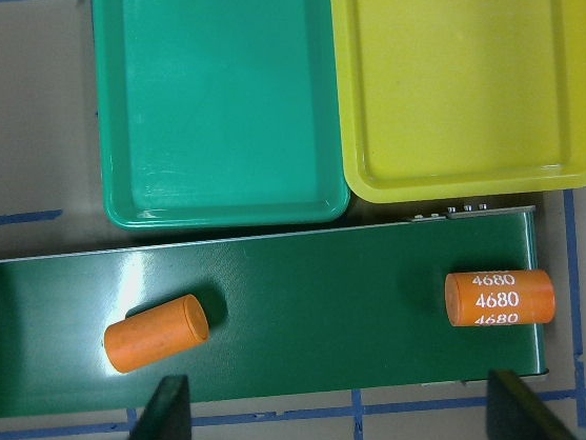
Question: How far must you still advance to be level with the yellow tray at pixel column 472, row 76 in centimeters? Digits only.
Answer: 36.8

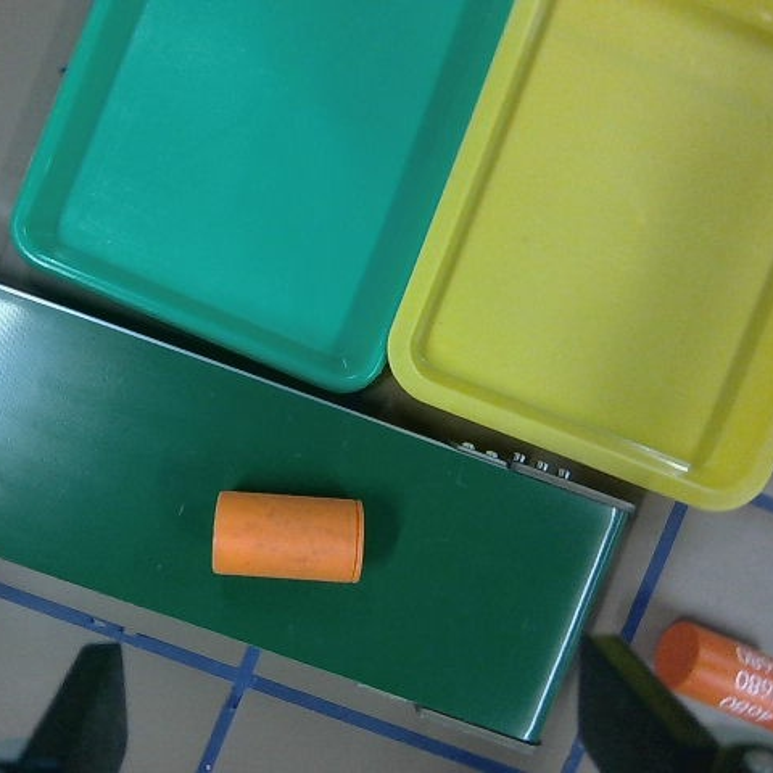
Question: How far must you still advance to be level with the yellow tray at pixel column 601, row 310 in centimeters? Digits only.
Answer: 35.2

